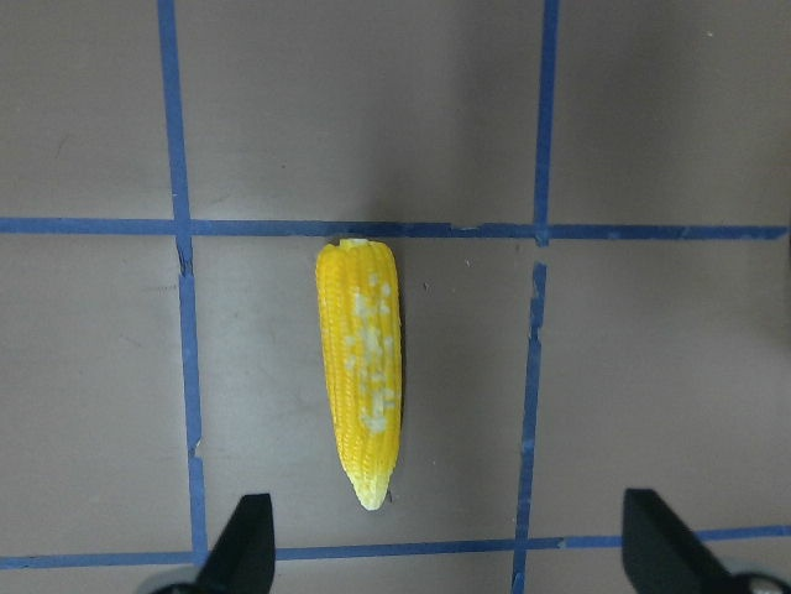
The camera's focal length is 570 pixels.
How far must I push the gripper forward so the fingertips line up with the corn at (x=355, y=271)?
18.6 cm
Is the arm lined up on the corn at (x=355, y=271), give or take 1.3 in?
no
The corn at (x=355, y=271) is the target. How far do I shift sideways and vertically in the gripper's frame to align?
4.0 cm left; 5.3 cm up
